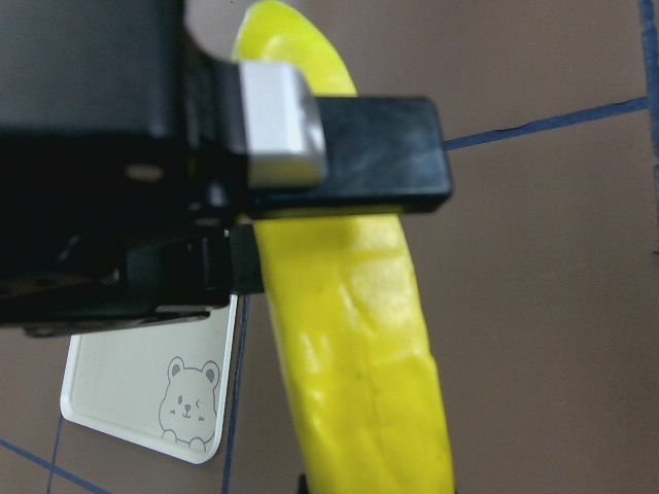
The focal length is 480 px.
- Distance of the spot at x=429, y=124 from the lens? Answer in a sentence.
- The camera is 96 mm from the spot at x=429, y=124.
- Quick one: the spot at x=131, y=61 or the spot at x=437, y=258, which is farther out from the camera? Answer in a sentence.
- It would be the spot at x=437, y=258.
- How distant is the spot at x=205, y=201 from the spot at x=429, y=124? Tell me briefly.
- Around 47 mm.
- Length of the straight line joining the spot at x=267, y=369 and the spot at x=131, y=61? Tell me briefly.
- ~469 mm
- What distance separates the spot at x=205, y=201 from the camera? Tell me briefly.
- About 80 mm from the camera.
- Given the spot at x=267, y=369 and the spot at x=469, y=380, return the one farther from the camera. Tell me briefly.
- Farther: the spot at x=267, y=369
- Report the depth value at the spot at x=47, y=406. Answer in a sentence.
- The spot at x=47, y=406 sits about 784 mm away.
